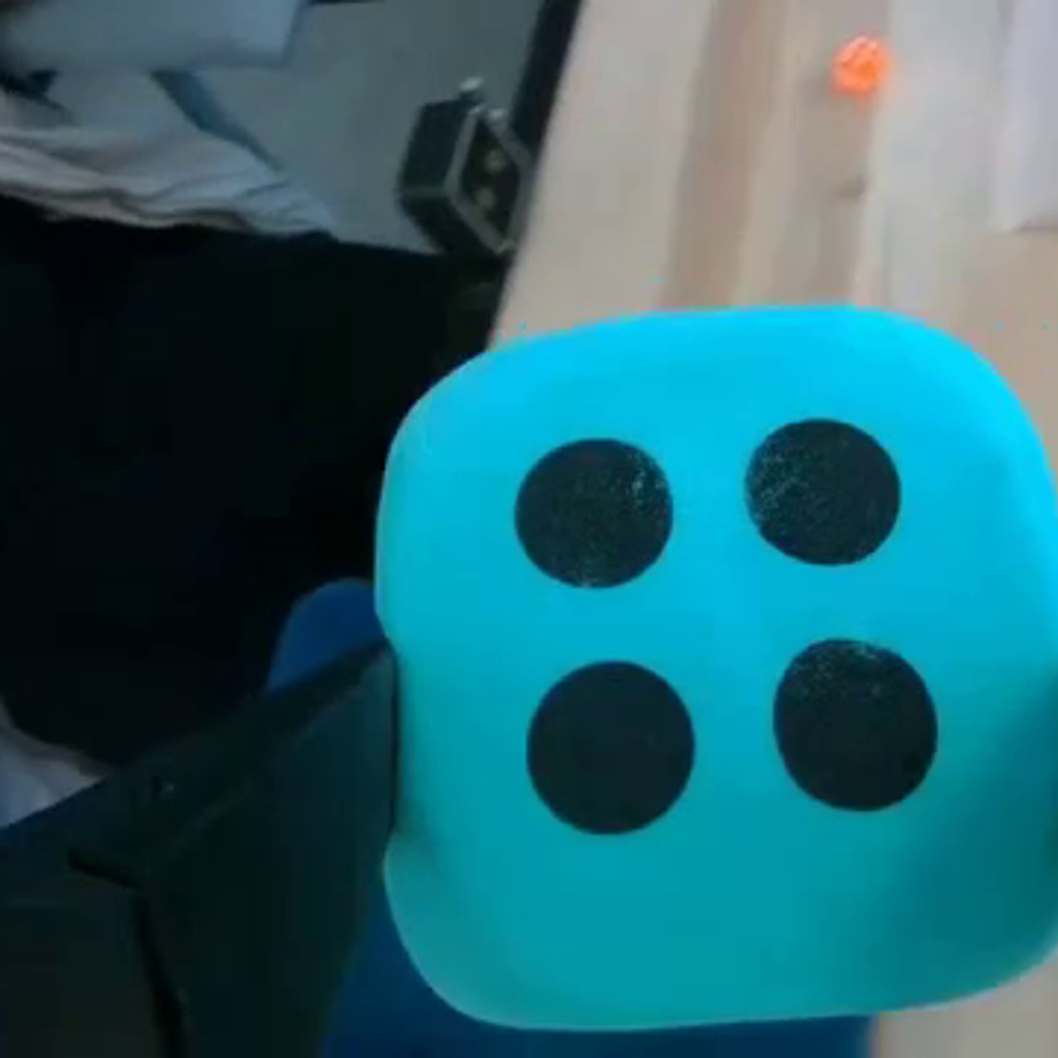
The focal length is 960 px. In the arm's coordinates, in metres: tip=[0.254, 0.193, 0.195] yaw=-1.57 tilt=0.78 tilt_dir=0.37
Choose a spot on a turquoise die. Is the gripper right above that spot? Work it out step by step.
Turquoise die: at (727, 662)
Spot straight below the gripper: (753, 686)
Error right in the image ≈ 0.000 m
Error up in the image ≈ 0.001 m
Image right, in the arm's axes = (cos(yaw), sin(yaw)) = (cos(-1.57), sin(-1.57)) = (0.001, -1.000)
Image up, in the arm's axes = (-sin(yaw), cos(yaw)) = (1.000, 0.001)
Move = error right * image right + error up * image up = 0.000 * (0.001, -1.000) + 0.001 * (1.000, 0.001) = (0.001, 0.000) m
Target = tip + move = (0.254, 0.193) + (0.001, 0.000) = (0.255, 0.193) m
Length of the move = sqrt(0.001^2 + 0.000^2) = 0.001 m
Lined up (within 0.02 m)? 0.001 < 0.02, so yes
